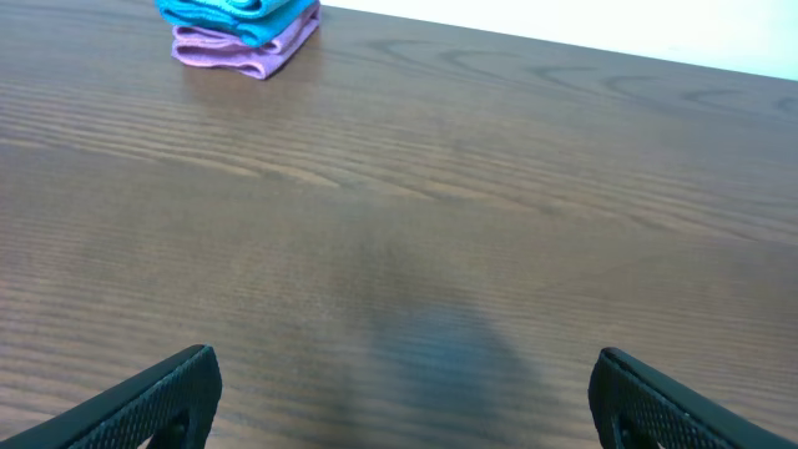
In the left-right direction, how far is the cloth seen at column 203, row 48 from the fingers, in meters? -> About 0.189 meters to the left.
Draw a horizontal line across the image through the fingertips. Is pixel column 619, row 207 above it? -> Yes.
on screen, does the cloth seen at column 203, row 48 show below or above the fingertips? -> In the photo, the cloth seen at column 203, row 48 is above the fingertips.
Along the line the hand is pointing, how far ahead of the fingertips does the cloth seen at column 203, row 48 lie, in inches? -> 13.8 inches in the pointing direction.
